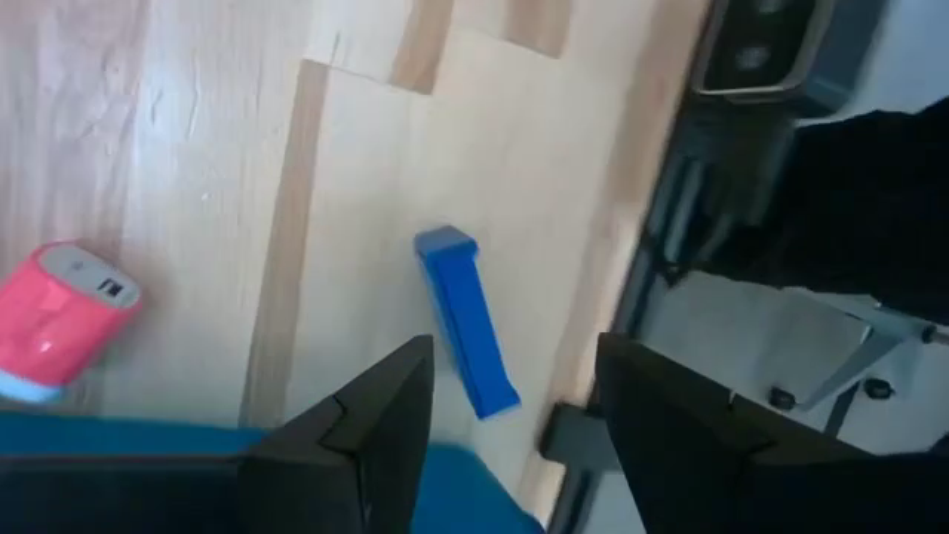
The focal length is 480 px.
Seen from the camera, does reaching the blue block at (447, 249) from its right put the hand between the pink cube-like charger and the blue block at (447, 249)?

no

Measured horizontally, which side edge of the photo is a shorter distance from the pink cube-like charger: right or left?

left

